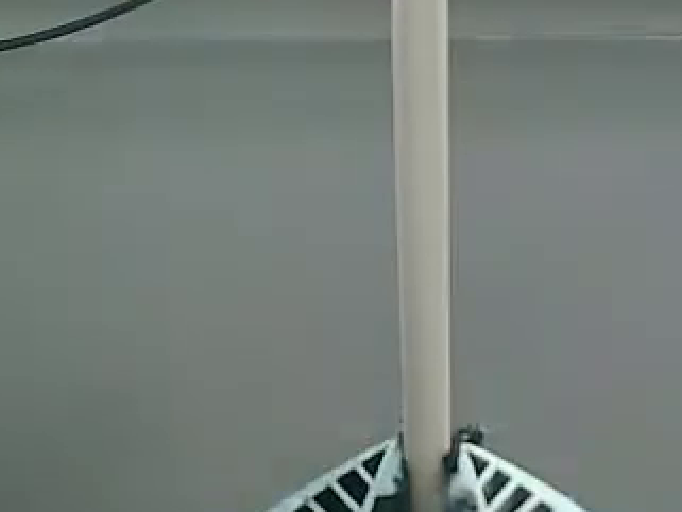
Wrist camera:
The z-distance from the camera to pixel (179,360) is 37 centimeters.
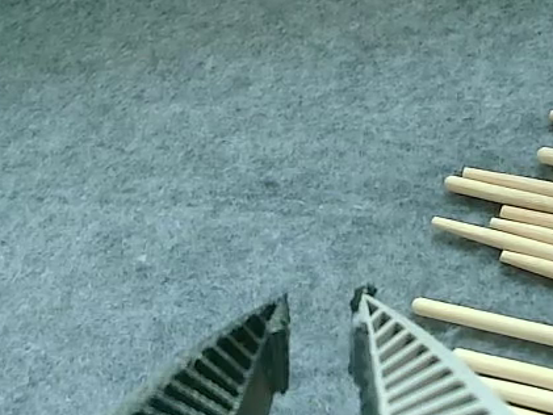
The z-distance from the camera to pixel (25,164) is 31 centimeters.
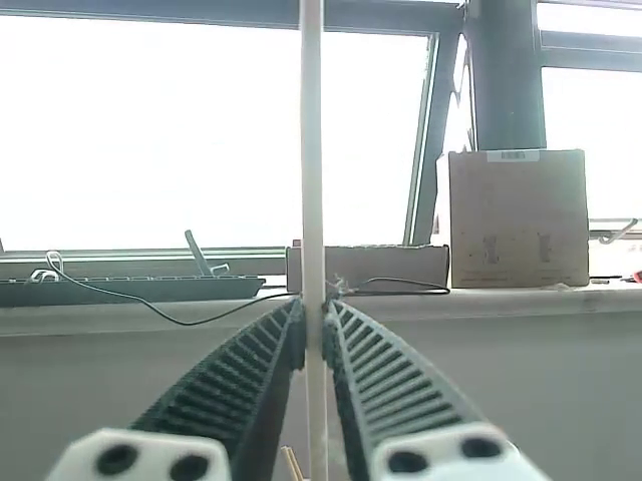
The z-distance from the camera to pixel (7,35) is 69 centimeters.
